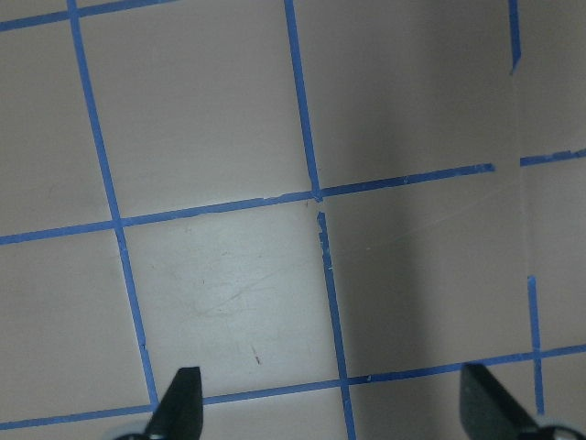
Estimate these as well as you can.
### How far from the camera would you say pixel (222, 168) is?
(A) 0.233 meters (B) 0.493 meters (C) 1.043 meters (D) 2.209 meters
(B) 0.493 meters

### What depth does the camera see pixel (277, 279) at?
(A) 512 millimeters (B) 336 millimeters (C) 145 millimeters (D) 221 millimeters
(A) 512 millimeters

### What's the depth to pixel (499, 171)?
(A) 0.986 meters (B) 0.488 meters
(B) 0.488 meters

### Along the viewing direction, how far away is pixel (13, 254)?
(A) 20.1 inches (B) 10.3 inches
(A) 20.1 inches

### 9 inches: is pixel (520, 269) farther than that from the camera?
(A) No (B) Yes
(B) Yes

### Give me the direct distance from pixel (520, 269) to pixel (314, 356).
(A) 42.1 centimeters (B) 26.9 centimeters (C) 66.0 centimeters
(B) 26.9 centimeters

